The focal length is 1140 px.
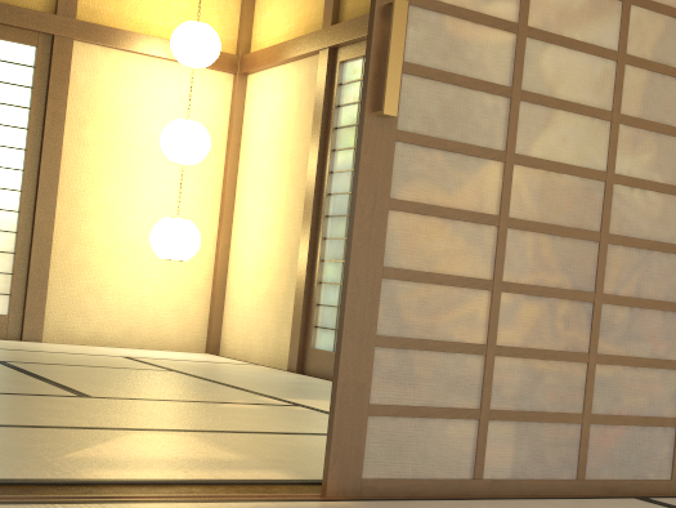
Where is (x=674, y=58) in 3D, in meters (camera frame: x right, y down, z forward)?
(1.04, -0.61, 3.47)

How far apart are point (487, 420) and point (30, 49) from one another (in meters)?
6.32

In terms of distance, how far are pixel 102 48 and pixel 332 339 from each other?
2.97 m

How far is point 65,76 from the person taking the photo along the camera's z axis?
8.62m

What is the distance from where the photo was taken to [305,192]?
797 cm

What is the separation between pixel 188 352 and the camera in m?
8.98

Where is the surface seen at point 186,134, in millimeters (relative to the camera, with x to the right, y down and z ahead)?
(-1074, -848, 8366)

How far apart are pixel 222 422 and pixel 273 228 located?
4182 mm

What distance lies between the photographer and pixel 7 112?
27.9ft

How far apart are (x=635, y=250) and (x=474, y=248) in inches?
23.4

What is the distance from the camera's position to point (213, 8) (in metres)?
9.20

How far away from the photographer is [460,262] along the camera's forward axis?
3109mm

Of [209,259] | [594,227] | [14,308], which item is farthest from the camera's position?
[209,259]

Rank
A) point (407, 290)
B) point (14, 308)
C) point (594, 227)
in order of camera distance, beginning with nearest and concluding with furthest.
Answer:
point (407, 290) < point (594, 227) < point (14, 308)

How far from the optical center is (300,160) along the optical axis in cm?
822

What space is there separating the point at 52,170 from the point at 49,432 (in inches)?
203

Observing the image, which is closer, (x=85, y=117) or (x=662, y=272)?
(x=662, y=272)

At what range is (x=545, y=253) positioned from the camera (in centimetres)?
324

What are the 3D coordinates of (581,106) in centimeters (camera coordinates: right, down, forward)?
(71, -43, 329)

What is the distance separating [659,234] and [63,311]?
6043 millimetres

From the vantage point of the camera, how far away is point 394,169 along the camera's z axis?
3.01 meters

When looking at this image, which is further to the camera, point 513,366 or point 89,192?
point 89,192

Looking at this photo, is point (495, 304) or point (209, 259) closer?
point (495, 304)
